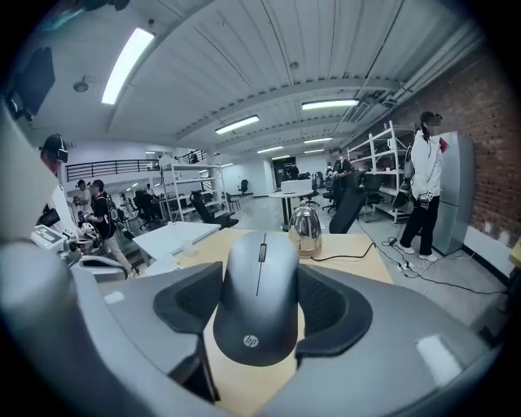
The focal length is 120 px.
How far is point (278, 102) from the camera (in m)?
2.376
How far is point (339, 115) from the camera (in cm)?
296.4
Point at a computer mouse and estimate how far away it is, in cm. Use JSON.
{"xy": [248, 294], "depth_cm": 7.9}
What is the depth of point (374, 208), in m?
2.642
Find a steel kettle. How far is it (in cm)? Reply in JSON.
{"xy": [304, 234], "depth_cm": 48.5}
